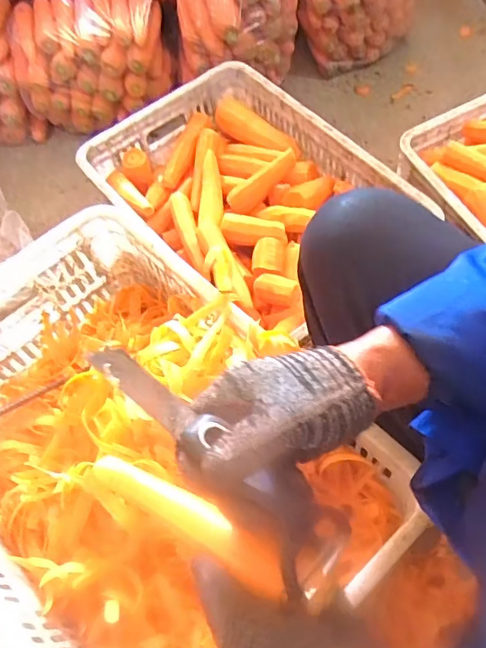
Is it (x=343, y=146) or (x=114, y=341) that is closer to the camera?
(x=114, y=341)

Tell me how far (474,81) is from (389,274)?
1.163m

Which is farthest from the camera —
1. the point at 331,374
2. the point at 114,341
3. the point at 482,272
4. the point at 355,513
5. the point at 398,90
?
the point at 398,90

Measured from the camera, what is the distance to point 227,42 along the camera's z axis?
3.962 ft

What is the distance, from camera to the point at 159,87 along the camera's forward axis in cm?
128.9

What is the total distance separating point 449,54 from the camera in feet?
4.466

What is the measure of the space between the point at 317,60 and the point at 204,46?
303mm

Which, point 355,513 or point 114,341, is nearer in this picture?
point 355,513

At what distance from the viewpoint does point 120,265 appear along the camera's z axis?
830 mm

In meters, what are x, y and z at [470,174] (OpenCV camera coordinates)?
(0.350, -0.225, 0.770)

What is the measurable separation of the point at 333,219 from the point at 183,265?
0.288 metres

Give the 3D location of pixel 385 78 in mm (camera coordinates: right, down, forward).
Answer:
(368, -616, 1332)

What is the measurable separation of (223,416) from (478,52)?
57.24 inches

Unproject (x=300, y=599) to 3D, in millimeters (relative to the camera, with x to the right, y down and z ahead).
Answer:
(35, 165, 277)

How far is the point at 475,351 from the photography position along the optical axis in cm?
30.8

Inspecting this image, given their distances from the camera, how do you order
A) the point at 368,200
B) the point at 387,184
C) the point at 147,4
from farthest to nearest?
the point at 147,4 → the point at 387,184 → the point at 368,200

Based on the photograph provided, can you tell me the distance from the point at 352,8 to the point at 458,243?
1017 mm

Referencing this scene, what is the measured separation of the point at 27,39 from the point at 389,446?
1260mm

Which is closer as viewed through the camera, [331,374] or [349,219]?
[331,374]

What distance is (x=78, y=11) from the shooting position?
125.0cm

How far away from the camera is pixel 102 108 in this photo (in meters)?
1.291

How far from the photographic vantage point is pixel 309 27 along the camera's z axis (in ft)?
4.211

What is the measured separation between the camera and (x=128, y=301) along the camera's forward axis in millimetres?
837
